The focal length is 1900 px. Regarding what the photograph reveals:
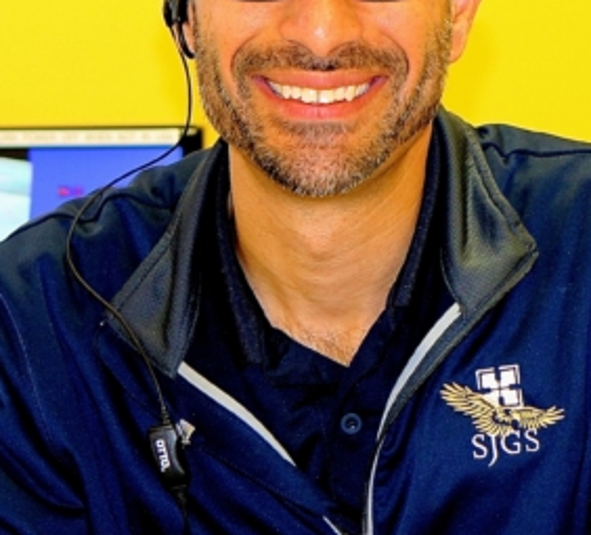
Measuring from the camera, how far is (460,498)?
4.79ft

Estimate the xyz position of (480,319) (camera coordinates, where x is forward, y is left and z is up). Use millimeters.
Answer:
(1486, -145, -41)

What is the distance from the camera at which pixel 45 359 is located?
1.51m

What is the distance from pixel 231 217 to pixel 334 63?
0.57 ft

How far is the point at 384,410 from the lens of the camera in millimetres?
1496

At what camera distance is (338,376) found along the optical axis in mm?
1543

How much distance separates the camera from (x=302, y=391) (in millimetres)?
1538

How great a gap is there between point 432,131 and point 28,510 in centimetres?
49

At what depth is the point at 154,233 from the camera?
1.61 meters

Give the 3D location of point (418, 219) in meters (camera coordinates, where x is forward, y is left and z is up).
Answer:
(1.60, -0.10, 0.04)

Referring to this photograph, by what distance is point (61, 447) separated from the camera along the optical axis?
1487 millimetres

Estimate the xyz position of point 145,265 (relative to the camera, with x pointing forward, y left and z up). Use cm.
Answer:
(155, 12, 0)

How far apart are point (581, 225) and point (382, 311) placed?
0.18 meters

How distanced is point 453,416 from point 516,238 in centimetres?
16

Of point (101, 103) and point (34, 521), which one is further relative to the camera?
point (101, 103)

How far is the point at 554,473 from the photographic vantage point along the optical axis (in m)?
1.45

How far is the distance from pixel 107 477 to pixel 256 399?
5.2 inches

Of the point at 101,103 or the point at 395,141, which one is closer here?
the point at 395,141

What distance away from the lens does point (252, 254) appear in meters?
1.62

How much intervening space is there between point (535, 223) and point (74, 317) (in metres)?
0.38
